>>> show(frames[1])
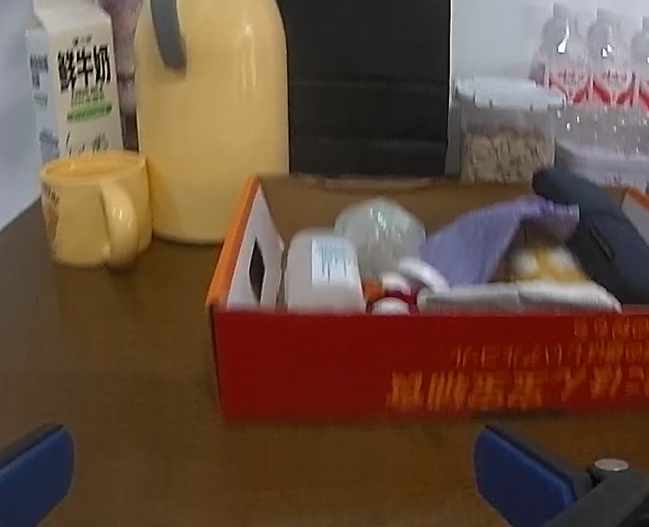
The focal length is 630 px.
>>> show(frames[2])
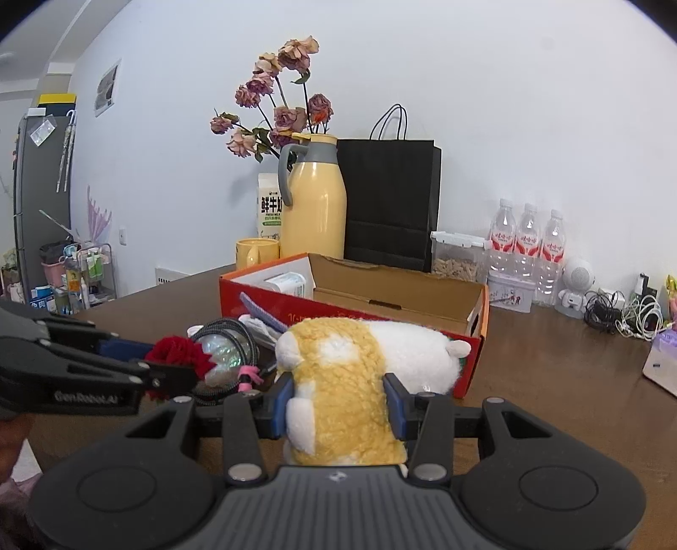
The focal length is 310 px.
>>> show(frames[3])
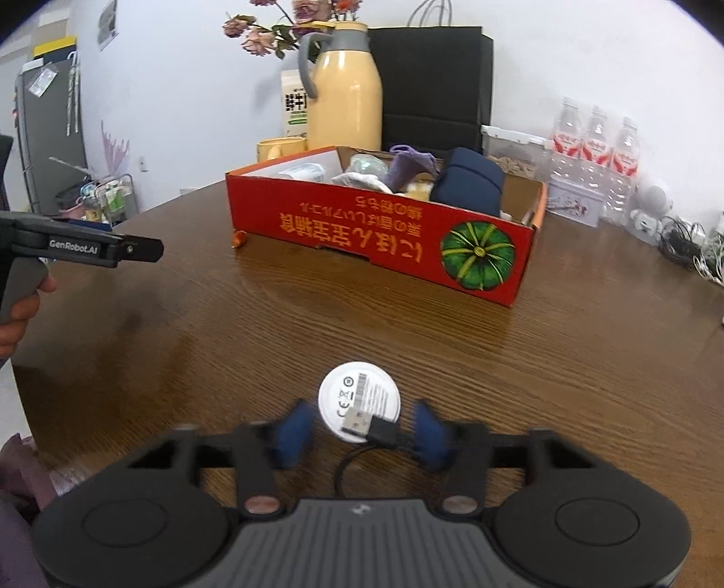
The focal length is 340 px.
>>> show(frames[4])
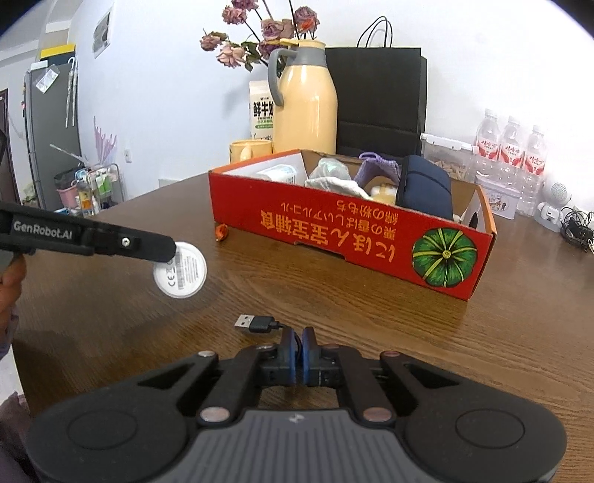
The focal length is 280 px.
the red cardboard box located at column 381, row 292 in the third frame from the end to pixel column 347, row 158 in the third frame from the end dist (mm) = 364
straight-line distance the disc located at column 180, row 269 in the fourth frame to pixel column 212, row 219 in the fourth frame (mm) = 200
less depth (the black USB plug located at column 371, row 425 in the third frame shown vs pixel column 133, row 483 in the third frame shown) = pixel column 133, row 483 in the third frame shown
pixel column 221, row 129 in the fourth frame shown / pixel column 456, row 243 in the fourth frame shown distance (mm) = 983
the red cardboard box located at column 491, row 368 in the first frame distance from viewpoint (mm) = 310
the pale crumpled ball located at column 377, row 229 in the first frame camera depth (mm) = 422
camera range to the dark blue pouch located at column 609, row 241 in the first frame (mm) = 367
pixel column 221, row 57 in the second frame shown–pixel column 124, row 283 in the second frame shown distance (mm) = 1327
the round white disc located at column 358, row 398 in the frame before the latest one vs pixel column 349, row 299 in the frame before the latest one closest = round white disc located at column 358, row 398 in the frame before the latest one
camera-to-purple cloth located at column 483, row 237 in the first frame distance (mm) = 412
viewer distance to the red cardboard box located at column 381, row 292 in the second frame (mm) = 544
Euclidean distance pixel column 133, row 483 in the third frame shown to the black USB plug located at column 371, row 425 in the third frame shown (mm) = 101
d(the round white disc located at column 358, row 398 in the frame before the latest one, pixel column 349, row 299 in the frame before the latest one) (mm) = 129
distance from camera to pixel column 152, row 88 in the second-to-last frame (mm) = 1006
